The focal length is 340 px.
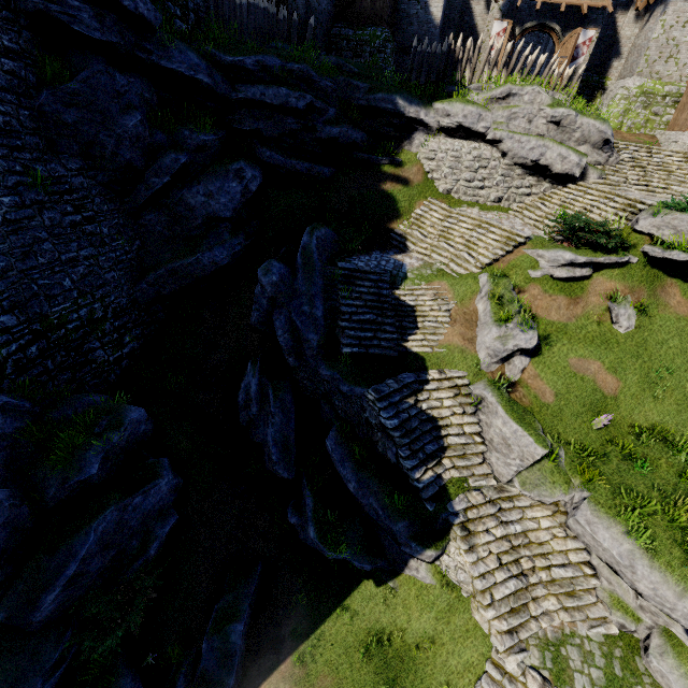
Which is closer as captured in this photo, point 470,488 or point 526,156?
point 470,488

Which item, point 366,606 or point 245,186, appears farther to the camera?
point 245,186

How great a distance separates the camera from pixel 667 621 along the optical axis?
29.9 feet

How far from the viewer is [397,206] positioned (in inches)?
694

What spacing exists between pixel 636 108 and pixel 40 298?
31668 millimetres

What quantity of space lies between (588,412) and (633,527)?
386cm

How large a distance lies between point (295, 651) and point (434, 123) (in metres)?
22.4

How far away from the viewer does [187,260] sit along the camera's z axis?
43.8ft

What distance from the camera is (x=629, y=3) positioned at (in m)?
21.2

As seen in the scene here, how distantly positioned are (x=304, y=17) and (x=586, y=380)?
22.3 metres

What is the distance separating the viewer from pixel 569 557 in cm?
1031

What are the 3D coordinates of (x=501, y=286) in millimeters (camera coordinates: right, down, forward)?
(6155, -2248, 13445)

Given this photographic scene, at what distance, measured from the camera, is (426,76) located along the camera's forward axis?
18.3m

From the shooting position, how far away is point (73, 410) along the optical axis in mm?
10414

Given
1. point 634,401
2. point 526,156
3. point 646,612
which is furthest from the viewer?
point 526,156

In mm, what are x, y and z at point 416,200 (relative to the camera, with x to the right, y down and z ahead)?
(3784, -7483, 17938)

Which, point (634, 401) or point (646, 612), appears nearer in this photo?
point (646, 612)

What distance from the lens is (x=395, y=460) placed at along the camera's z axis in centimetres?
1098

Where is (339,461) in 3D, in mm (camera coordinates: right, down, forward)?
(-165, 4021, 11750)

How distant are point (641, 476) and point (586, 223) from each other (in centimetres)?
912

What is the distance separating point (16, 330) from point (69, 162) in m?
5.23

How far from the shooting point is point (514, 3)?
20.5 metres

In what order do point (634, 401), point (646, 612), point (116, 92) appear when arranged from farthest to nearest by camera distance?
point (634, 401), point (116, 92), point (646, 612)
